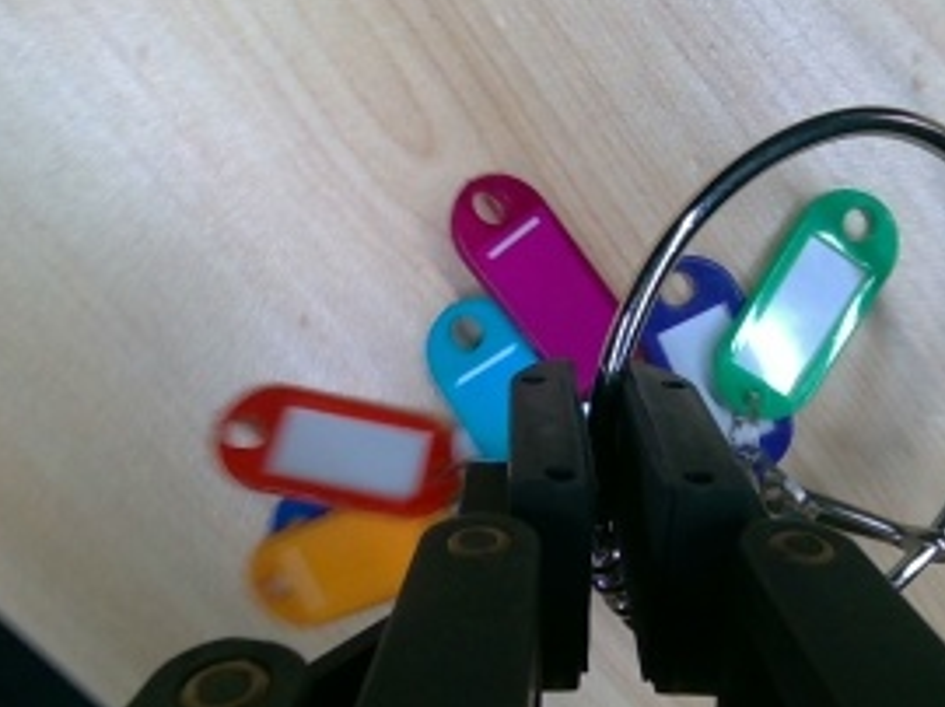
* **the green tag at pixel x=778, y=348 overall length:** 49 millimeters.
